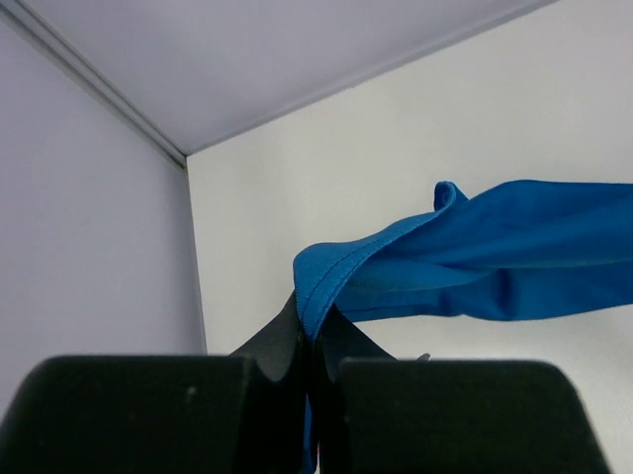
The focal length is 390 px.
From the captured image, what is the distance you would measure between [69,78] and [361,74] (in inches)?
19.10

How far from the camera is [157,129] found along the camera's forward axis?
0.736 meters

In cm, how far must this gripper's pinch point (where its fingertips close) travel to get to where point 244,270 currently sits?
52.8

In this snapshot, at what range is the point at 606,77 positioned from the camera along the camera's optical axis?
0.592 metres

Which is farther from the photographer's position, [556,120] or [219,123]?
[219,123]

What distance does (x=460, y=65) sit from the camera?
26.81 inches

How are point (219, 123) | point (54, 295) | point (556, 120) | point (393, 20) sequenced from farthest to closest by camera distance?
point (219, 123) > point (393, 20) > point (556, 120) > point (54, 295)

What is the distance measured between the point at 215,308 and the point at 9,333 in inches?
12.23

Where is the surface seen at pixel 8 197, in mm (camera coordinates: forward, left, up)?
(415, 334, 45)

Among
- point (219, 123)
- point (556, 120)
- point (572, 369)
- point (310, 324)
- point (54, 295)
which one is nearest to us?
point (310, 324)

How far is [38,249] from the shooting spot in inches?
16.91

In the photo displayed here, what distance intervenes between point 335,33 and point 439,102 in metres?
0.212

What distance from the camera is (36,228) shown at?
436mm

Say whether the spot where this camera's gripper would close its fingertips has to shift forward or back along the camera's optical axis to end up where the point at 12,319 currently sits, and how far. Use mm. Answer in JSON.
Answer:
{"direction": "forward", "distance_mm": 226}

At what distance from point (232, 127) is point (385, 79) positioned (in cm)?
30.9

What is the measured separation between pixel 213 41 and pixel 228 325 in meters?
0.457

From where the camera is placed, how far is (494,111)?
629mm

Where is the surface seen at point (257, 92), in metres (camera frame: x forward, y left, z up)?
(0.721, 0.111, 0.274)

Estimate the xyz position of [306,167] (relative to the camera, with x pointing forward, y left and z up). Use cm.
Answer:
(70.0, 2.0, 12.9)

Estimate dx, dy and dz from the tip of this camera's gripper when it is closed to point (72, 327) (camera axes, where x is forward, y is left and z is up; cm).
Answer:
(29.0, 27.7, -8.3)

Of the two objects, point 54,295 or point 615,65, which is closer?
point 54,295

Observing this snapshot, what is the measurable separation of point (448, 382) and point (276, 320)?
0.074 m

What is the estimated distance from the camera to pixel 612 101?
1.892ft

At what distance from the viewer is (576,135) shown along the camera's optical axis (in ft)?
1.884

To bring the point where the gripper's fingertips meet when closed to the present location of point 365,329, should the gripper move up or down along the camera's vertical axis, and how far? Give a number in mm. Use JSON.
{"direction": "down", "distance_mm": 113}

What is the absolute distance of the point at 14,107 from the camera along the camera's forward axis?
1.519ft

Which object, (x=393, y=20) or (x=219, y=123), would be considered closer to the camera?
(x=393, y=20)
